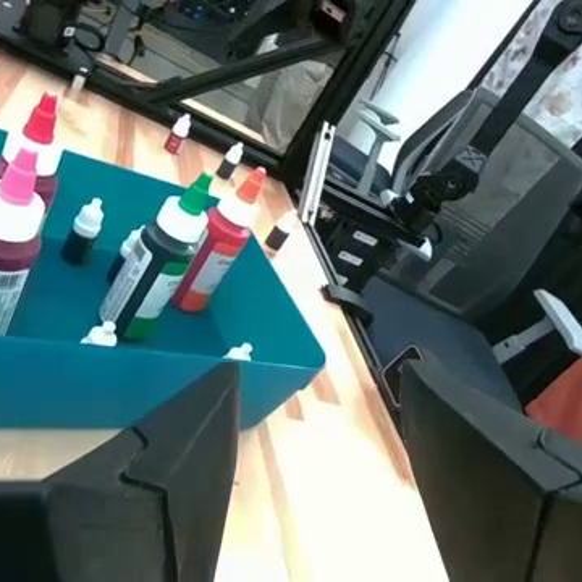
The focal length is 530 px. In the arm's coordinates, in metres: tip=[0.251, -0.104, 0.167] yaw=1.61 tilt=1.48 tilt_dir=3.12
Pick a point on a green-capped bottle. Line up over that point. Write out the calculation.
Green-capped bottle: pixel (160, 257)
Where the gripper would land: below the picture
Offset right in the picture ≈ -0.042 m
Offset up in the picture ≈ 0.204 m
Picture right, in the arm's axes = (cos(yaw), sin(yaw)) = (cos(1.61), sin(1.61)) = (-0.039, 0.999)
Picture up, in the arm's axes = (-sin(yaw), cos(yaw)) = (-0.999, -0.039)
Move = offset right · picture right + offset up · picture up = -0.042 · (-0.039, 0.999) + 0.204 · (-0.999, -0.039) = (-0.202, -0.050) m
Goal = tip + move = (0.251, -0.104) + (-0.202, -0.050) = (0.049, -0.154) m
Length of the move = √((-0.202)² + (-0.050)²) = 0.208 m
Lined up to begin with (within 0.02 m)? 0.208 ≥ 0.02, so no
